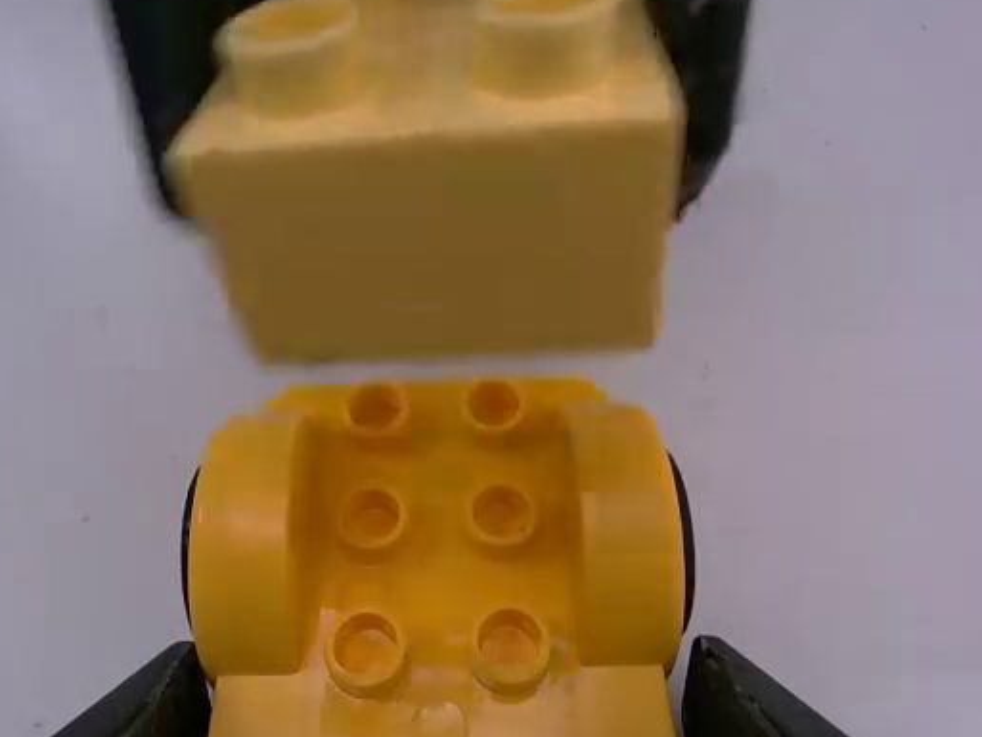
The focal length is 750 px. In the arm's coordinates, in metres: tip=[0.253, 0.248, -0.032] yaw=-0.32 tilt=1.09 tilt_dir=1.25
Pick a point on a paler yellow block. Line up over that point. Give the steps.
Paler yellow block: at (427, 161)
Spot straight below the gripper: (450, 684)
Gap right in the picture ≈ -0.001 m
Gap up in the picture ≈ 0.011 m
Picture right, in the arm's axes = (cos(yaw), sin(yaw)) = (cos(-0.32), sin(-0.32)) = (0.949, -0.315)
Picture up, in the arm's axes = (-sin(yaw), cos(yaw)) = (0.315, 0.949)
Move = gap right × picture right + gap up × picture up = -0.001 × (0.949, -0.315) + 0.011 × (0.315, 0.949) = (0.003, 0.011) m
New position = tip + move = (0.253, 0.248) + (0.003, 0.011) = (0.256, 0.259) m
Length of the move = √(0.003² + 0.011²) = 0.011 m
Already lined up (within 0.02 m)? 0.011 < 0.02, so yes
